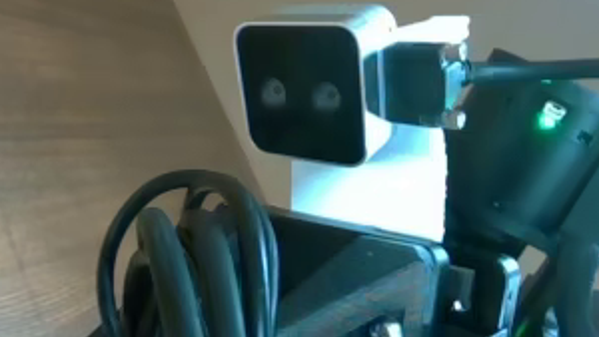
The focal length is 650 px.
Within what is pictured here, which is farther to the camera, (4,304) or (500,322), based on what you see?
(4,304)

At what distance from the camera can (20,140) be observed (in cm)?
48.6

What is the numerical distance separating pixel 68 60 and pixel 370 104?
0.488 metres

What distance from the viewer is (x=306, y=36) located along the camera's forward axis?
0.571ft

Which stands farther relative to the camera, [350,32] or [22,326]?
[22,326]

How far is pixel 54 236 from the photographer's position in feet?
1.558

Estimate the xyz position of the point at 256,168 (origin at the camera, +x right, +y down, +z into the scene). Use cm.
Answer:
(-5.9, 0.1, 86.1)

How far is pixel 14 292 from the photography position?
415 mm

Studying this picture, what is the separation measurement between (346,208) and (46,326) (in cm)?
32.4

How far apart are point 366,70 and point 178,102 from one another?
24.21 inches

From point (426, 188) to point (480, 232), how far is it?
4.3 cm

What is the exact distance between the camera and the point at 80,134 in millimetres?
560

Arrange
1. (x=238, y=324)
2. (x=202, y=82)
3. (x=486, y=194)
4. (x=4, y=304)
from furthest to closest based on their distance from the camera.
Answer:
(x=202, y=82) > (x=4, y=304) > (x=486, y=194) > (x=238, y=324)

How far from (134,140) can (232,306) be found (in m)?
0.574

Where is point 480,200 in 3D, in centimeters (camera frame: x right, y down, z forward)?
(5.8, 1.1, 21.6)

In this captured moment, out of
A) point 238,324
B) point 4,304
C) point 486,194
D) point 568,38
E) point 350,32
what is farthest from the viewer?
point 568,38

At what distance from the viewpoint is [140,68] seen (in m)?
0.715

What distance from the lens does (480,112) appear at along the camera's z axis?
22.4 cm

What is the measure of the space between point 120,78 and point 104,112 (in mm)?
67

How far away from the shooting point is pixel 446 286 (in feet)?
0.603

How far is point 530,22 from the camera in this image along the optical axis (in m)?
0.775

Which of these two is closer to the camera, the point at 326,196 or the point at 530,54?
the point at 326,196

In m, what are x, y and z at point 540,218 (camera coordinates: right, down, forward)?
(0.077, 0.016, 0.216)
